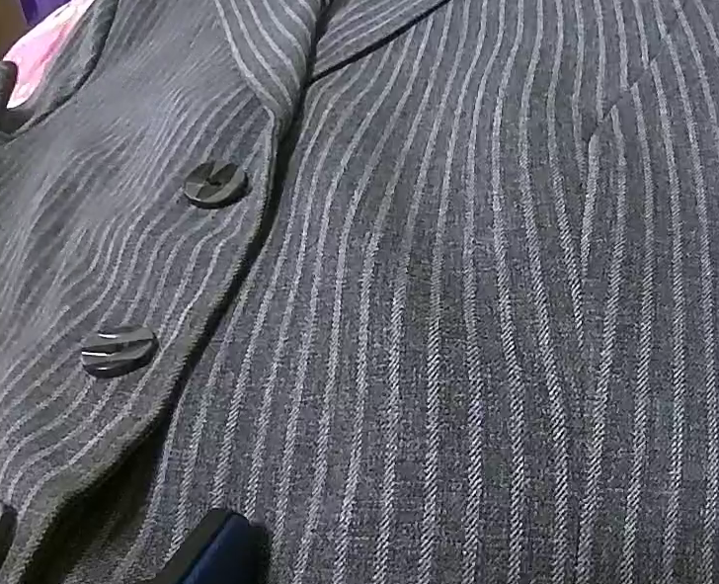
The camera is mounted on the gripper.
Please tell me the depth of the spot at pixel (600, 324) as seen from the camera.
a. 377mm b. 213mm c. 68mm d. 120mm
d.
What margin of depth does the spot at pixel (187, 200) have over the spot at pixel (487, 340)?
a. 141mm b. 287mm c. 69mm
c.
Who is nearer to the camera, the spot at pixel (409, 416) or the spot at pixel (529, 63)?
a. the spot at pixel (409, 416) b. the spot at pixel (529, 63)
a.
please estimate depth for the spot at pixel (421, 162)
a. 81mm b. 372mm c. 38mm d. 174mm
d.
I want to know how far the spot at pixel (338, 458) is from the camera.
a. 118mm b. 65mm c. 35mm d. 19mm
a.
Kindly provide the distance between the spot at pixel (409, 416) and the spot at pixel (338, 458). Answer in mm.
17mm
